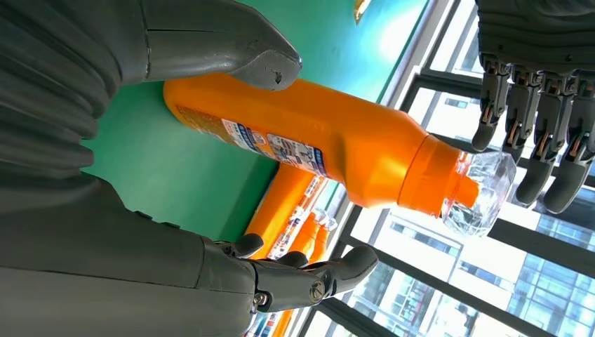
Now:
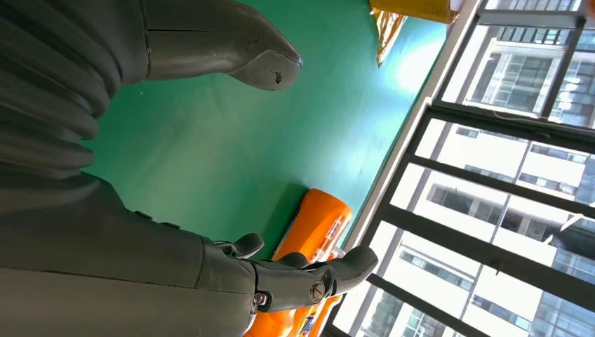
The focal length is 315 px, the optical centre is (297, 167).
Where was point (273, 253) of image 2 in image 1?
[253, 213]
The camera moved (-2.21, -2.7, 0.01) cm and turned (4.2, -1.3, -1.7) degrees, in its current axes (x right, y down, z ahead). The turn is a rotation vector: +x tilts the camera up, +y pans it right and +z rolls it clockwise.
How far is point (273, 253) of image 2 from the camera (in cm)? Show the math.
In image 1: (253, 213)
Lens distortion: small
Corrected for the turn = (253, 213) rotated by (-4.2, 1.3, 1.7) degrees = (258, 235)
Parallax in y = 235 − 253 = -18 px
Pixels from centre = 235 − 167 = 68 px
Depth = (focal length × move down − pixels from centre × move ahead) / parallax = (315 × (-2.7) − 68 × 0.01) / (-18) = (-850.5 − 0.68) / (-18) = -851.18 / (-18) = 47.3 cm
